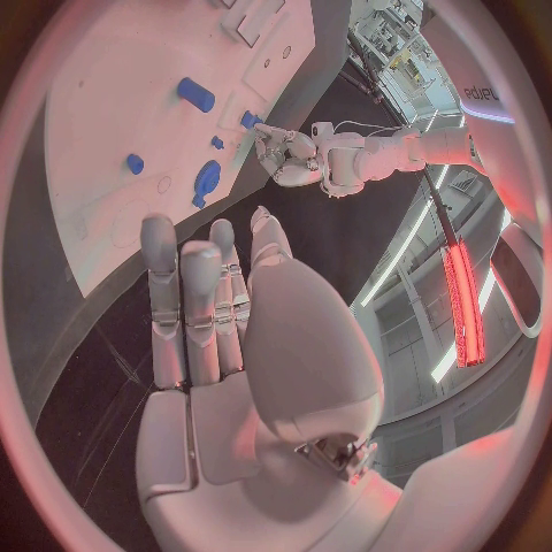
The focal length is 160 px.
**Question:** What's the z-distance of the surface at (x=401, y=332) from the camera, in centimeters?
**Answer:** 197.5cm from the camera.

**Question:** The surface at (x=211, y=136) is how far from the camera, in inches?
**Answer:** I'd estimate 7.5in.

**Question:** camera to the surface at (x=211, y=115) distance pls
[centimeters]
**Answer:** 15.8cm or so.

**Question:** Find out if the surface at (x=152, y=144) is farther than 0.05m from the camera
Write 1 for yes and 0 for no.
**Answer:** 1

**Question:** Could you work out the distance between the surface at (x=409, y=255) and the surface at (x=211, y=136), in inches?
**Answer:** My estimate is 124.5in.

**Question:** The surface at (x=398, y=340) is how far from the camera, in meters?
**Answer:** 1.989m from the camera.

